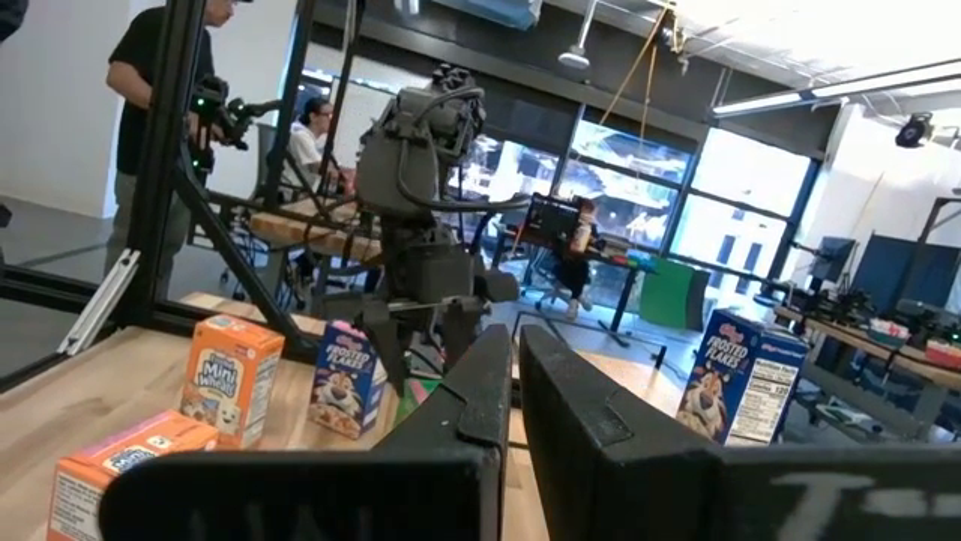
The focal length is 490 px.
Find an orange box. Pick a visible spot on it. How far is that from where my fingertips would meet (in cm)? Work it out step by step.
Where the fingertips would meet: at (525, 350), depth ≈ 10.9 cm
Orange box: at (234, 350), depth ≈ 46.0 cm
Forward = object depth − fingertip depth = 46.0 − 10.9 = 35.1 cm
Right of the fingertips ≈ -24.1 cm
Down from the fingertips ≈ 6.0 cm
Distance = √(forward² + right² + down²) = √(35.1² + (-24.1)² + 6.0²) = 43.0 cm
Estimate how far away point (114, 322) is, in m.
0.670
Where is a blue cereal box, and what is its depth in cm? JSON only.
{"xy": [748, 361], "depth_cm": 38.0}
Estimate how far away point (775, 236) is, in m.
4.949
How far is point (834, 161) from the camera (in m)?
4.538
